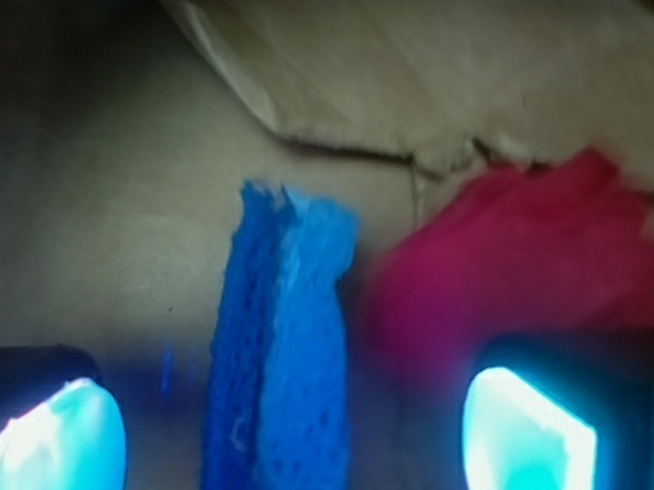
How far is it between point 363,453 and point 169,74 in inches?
3.51

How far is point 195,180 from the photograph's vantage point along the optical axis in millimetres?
95

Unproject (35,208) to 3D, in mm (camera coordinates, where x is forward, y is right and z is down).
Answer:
(82, -57, -7)

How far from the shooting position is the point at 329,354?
6.8 cm

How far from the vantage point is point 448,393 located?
0.10 m

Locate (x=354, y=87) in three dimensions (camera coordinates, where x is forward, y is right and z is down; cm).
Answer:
(10.0, 0.6, -3.5)

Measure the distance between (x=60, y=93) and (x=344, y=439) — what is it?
84 millimetres

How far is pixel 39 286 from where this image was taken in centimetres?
8.2

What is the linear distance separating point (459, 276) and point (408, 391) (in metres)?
0.03

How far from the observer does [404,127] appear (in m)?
0.10

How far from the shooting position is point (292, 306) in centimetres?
6.7

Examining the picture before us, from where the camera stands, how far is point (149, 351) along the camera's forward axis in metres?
0.09

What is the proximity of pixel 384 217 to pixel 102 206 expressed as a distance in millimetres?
59

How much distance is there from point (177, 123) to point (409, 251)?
0.06m

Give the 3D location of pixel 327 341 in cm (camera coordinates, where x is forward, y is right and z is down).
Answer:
(6.8, 0.0, 1.4)

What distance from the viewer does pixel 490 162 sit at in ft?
0.34

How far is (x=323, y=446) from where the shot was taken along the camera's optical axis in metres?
0.07

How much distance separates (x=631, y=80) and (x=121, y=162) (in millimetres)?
122
